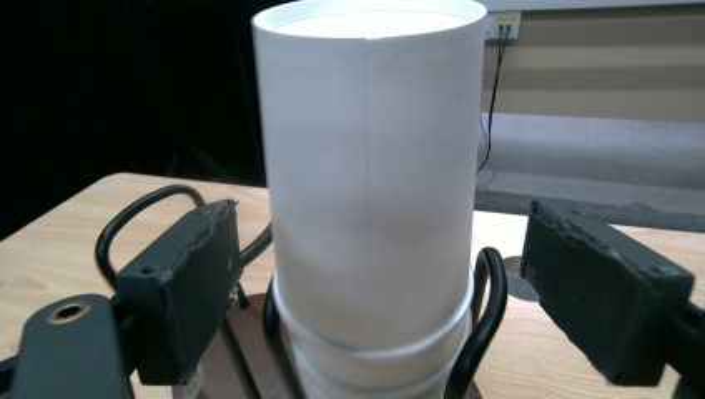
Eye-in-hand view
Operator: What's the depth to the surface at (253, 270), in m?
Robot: 0.332 m
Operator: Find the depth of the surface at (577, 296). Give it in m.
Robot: 0.075 m
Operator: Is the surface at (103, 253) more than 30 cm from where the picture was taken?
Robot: no
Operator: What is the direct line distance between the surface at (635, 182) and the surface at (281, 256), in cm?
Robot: 183.9 cm
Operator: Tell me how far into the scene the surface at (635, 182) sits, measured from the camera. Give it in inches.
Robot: 58.8 in
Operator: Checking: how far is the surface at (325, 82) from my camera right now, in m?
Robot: 0.074 m
